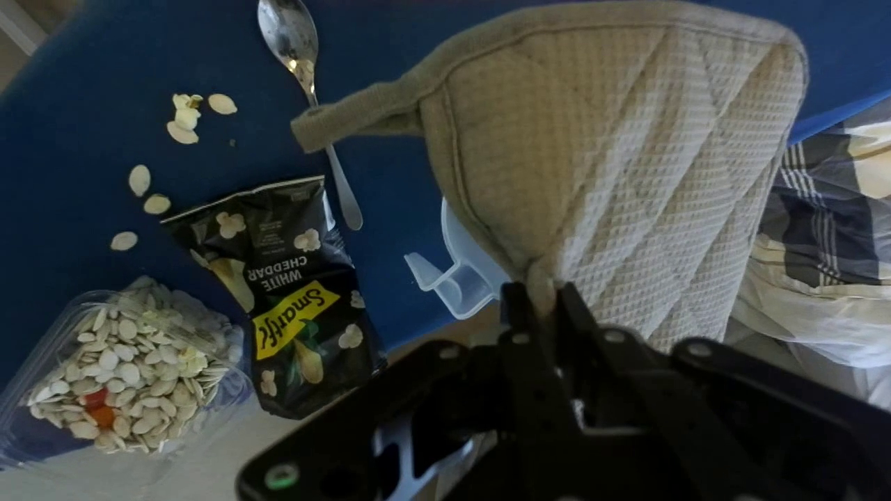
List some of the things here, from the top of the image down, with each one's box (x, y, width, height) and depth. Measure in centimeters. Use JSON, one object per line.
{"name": "metal spoon", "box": [258, 0, 105, 230], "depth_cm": 32.5}
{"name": "white pumpkin seed", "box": [207, 94, 30, 21], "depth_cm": 35.2}
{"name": "plaid fabric", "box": [752, 100, 139, 187], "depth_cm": 89.6}
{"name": "white pumpkin seed", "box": [166, 121, 32, 24], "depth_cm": 35.9}
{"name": "white pumpkin seed", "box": [128, 164, 23, 34], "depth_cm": 36.8}
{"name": "black popcorn bag", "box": [164, 177, 222, 242], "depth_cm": 37.8}
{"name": "white pumpkin seed", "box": [143, 193, 28, 116], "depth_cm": 37.7}
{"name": "clear plastic container", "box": [0, 291, 253, 209], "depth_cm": 42.4}
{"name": "white pumpkin seed", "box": [118, 319, 19, 21], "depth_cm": 37.9}
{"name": "white pumpkin seed", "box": [98, 348, 22, 23], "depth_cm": 38.9}
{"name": "white pumpkin seed", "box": [118, 363, 23, 22], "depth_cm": 40.0}
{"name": "white pumpkin seed", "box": [149, 381, 28, 16], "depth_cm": 41.6}
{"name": "white pumpkin seed", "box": [70, 421, 30, 19], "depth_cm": 41.5}

